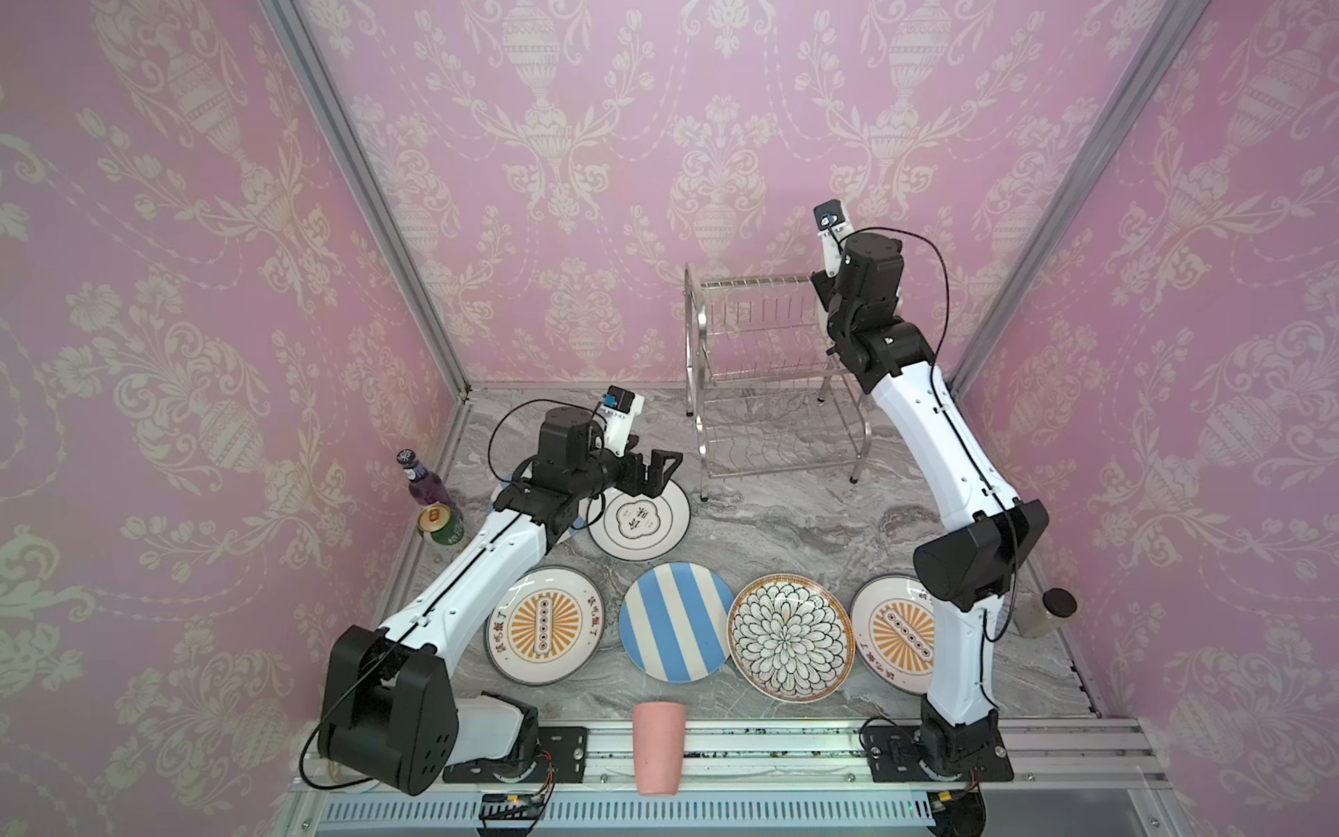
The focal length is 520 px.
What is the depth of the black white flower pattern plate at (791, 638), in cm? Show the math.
True span ≈ 20.3 cm
Edges: (791, 573), (791, 704)
Span in pixels = 704 - 573 = 131 px
Distance from the camera = focal length * true span / span in pixels = 520 * 20.3 / 131 = 80.6 cm
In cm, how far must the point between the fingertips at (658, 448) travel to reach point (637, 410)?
10.8
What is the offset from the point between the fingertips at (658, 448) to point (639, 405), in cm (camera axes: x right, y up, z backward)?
-2.3, 6.2, 8.6
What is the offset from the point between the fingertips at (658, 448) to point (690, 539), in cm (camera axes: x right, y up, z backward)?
5.3, -17.7, -16.2
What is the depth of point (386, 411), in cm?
97.5
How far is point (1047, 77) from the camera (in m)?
0.771
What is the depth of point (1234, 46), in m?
0.649
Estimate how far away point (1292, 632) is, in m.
0.591
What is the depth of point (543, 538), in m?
0.582
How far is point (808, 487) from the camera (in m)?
1.058
